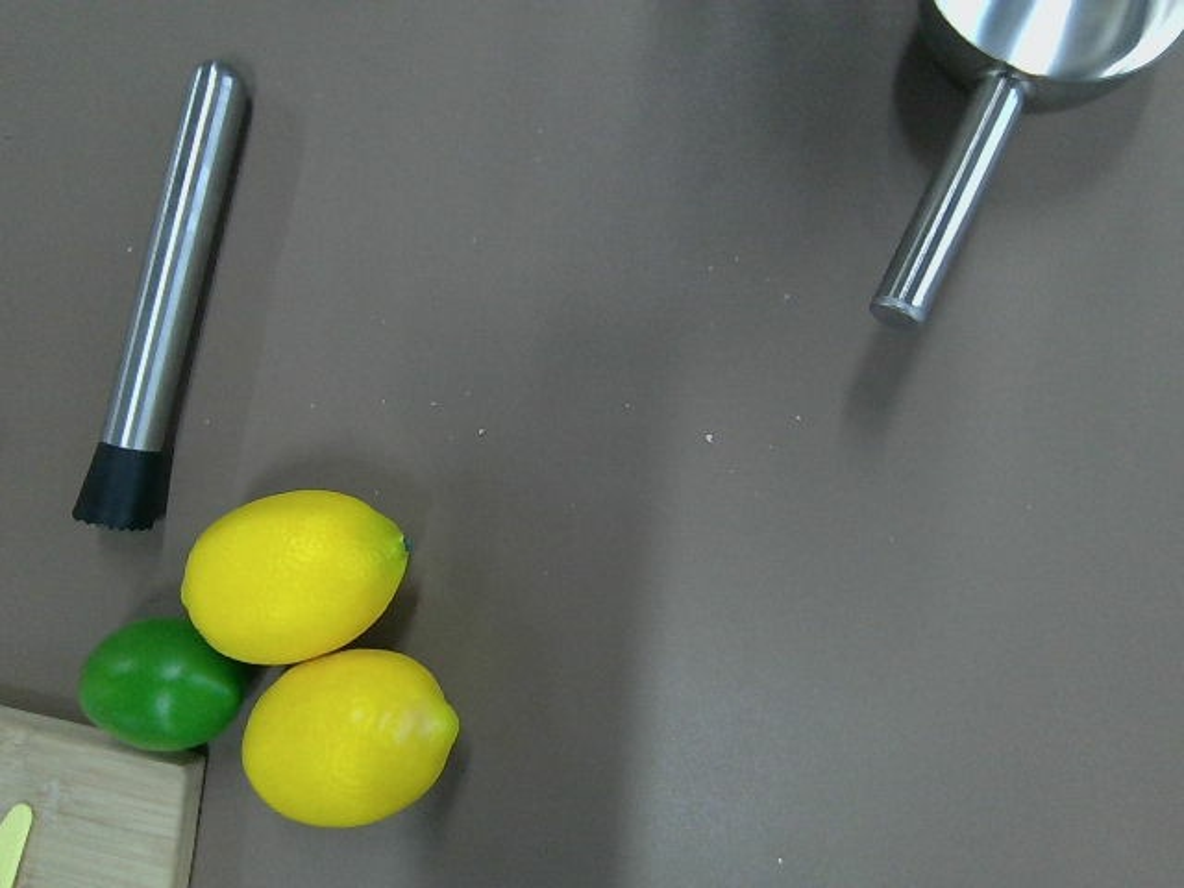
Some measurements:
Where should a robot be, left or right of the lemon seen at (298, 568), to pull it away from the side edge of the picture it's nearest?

right

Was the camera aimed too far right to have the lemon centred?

yes

